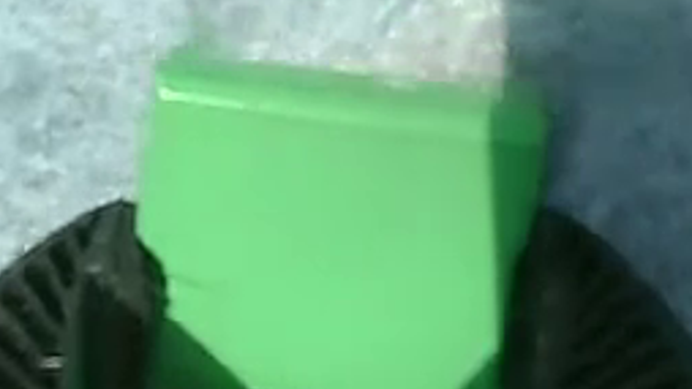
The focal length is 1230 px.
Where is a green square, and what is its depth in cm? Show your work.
Location: (336, 218)
Edges: (140, 231), (511, 273)
Size in the image = sqrt((511 - 140)**2 + (273 - 231)**2) = 373 px
Actual size ~ 3.4 cm
Distance = focal length * actual size / size in the image = 1230 * 3.4 / 373 = 11.2 cm
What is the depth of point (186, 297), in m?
0.112
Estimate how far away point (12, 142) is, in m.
0.121
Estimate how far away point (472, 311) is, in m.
0.110
